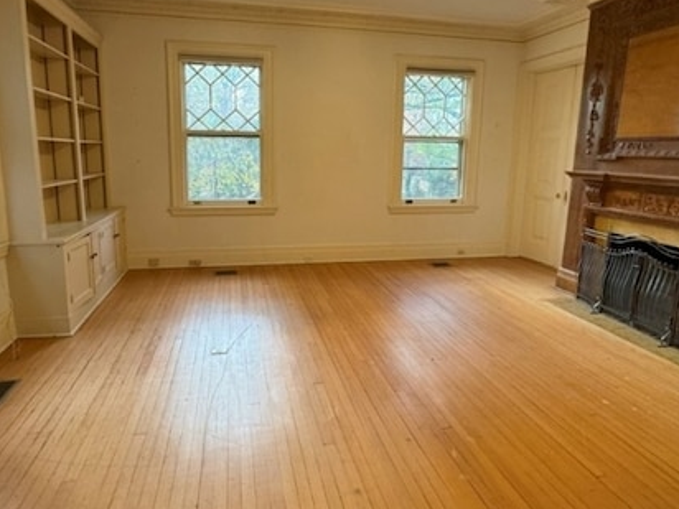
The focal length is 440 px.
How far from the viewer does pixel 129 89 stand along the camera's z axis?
439cm

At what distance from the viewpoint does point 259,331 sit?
3331 mm

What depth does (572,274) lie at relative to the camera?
445 cm

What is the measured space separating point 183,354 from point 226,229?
2.30 meters

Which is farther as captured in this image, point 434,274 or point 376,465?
point 434,274

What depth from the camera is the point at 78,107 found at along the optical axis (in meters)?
3.89

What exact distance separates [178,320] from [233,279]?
1177 millimetres

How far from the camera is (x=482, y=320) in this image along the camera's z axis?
12.2 ft

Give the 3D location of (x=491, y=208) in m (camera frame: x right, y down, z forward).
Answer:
(1.96, -0.63, 5.82)

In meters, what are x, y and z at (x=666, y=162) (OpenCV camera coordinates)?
(2.47, -0.72, 3.44)

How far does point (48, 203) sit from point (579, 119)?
16.1 feet

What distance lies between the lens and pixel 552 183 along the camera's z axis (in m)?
5.25

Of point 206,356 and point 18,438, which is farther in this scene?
point 206,356

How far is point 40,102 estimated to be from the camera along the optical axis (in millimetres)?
3445

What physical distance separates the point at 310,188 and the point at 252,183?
0.68 meters

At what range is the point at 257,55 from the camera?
4605 millimetres

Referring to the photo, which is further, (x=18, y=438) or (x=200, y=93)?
(x=200, y=93)

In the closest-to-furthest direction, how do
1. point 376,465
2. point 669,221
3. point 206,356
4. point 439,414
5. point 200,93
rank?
point 376,465 < point 439,414 < point 206,356 < point 669,221 < point 200,93

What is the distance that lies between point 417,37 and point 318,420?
4.50 meters

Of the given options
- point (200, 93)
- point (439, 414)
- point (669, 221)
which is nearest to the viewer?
point (439, 414)

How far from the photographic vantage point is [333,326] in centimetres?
347

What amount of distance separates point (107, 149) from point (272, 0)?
2334 millimetres

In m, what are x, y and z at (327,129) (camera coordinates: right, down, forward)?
(-0.16, -1.49, 5.03)
